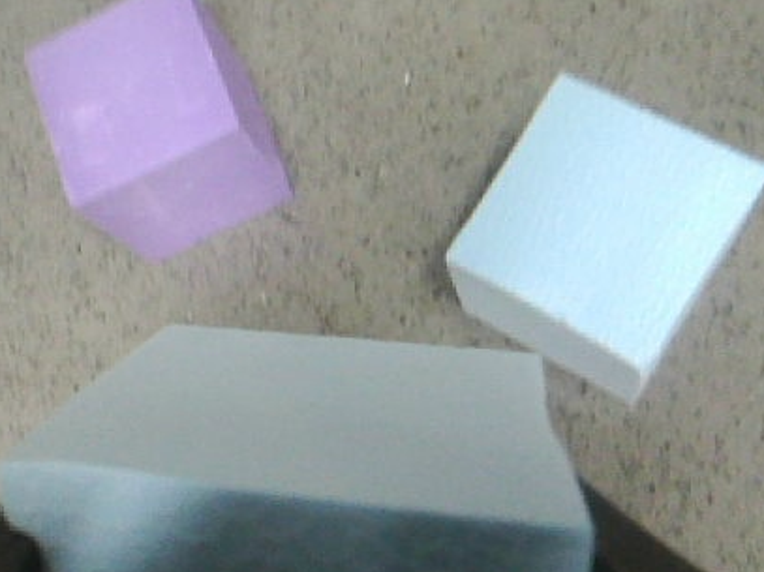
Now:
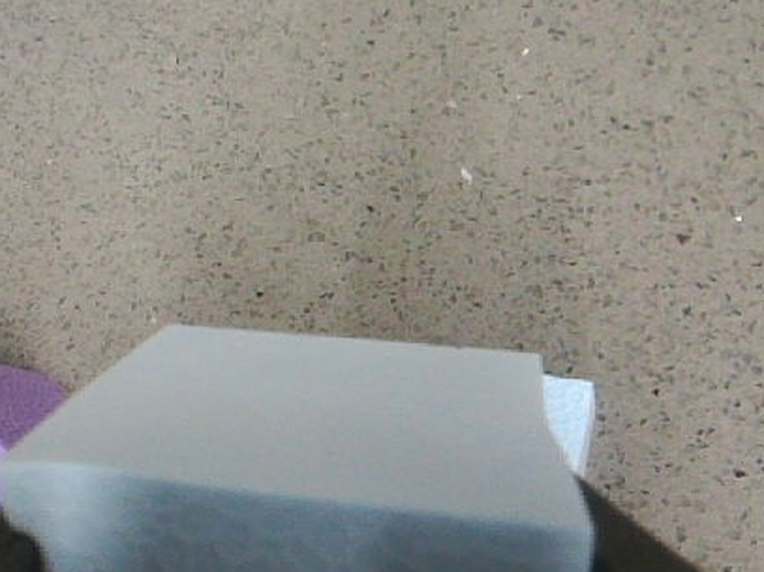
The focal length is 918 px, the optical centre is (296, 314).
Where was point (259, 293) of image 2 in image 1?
[462, 51]
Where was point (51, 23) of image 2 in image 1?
out of view
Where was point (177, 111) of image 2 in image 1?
out of view
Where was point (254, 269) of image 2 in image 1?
[464, 28]
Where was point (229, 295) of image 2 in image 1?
[433, 45]
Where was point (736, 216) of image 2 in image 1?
out of view
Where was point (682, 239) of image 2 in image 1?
out of view
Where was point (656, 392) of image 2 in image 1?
out of view
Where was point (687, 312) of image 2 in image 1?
out of view
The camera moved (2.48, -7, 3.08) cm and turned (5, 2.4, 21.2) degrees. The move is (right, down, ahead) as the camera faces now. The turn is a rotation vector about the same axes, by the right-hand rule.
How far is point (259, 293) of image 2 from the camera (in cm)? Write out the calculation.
In image 1: (462, 51)
Lens distortion: small
With the camera's turn undone = (462, 51) rotated by (-5, -2.4, -21.2) degrees = (331, 101)
Parallax in y = 101 − 293 = -192 px
Pixels from centre = 101 − 314 = -213 px
Depth = (focal length × move down − pixels from centre × move ahead) ÷ parallax = (918 × (-7) − (-213) × 3.08) ÷ (-192) = (-6426 − (-656.04)) ÷ (-192) = -5769.96 ÷ (-192) = 30.1 cm
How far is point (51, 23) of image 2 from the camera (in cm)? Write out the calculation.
In image 1: out of view, so can't triangulate
Depth ≈ 35.7 cm
